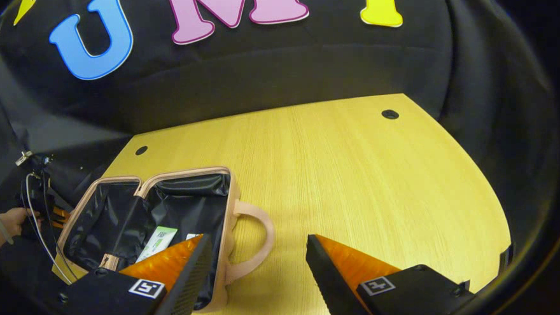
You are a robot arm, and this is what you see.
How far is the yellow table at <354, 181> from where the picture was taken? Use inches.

15.8 in

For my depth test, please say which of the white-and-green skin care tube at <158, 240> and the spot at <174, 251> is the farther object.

The white-and-green skin care tube at <158, 240>

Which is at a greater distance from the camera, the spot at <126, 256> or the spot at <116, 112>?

The spot at <116, 112>

